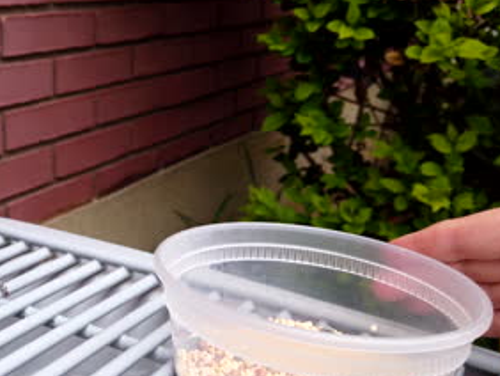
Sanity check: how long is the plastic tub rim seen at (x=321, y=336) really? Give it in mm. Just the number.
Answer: 115
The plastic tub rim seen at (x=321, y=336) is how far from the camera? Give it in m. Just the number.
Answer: 0.336
